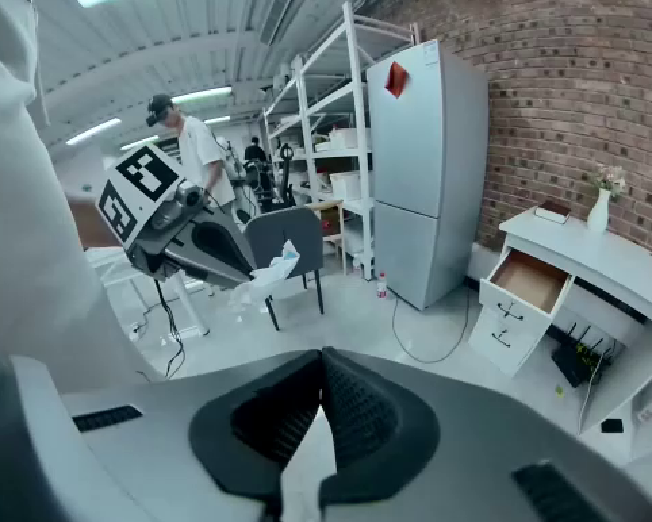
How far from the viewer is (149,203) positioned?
0.15m

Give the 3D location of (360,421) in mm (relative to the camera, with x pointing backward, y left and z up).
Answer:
(-77, -15, -70)

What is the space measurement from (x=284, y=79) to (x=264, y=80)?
2113 millimetres

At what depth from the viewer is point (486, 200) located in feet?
4.03

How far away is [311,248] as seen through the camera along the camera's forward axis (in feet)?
3.47

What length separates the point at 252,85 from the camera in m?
3.30

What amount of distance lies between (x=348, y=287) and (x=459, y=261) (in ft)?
2.92

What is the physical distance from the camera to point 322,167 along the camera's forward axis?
2.26 m

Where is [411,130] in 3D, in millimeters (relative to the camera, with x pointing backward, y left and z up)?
(-920, -464, 686)

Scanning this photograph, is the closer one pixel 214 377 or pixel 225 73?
pixel 214 377

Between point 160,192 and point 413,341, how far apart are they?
4.568 ft

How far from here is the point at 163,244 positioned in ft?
0.60

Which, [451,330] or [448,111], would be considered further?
[451,330]

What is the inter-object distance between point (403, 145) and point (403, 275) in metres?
0.85

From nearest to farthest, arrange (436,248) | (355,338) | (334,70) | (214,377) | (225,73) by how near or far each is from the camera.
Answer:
(214,377)
(436,248)
(355,338)
(334,70)
(225,73)

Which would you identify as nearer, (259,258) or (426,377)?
(426,377)

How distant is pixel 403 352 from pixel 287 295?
3.223 ft

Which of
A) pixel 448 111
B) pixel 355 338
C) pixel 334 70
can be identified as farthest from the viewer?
pixel 334 70

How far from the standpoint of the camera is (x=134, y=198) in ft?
0.47

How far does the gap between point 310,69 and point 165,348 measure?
2.67 metres

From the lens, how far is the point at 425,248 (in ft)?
3.79

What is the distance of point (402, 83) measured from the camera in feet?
2.65

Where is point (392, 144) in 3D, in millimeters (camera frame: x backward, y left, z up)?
(-1062, -400, 682)
